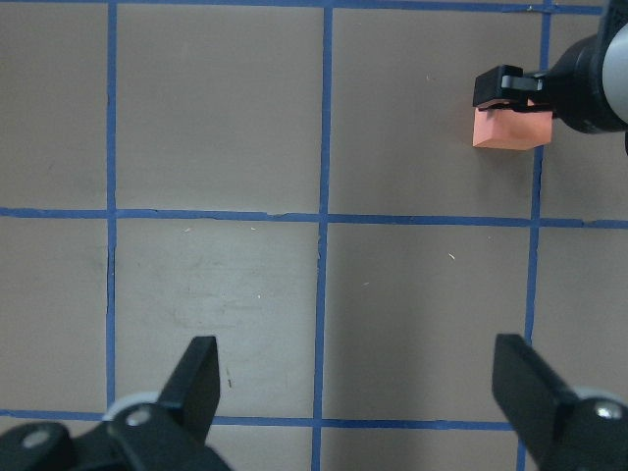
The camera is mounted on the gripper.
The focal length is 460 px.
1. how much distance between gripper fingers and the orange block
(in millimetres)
367
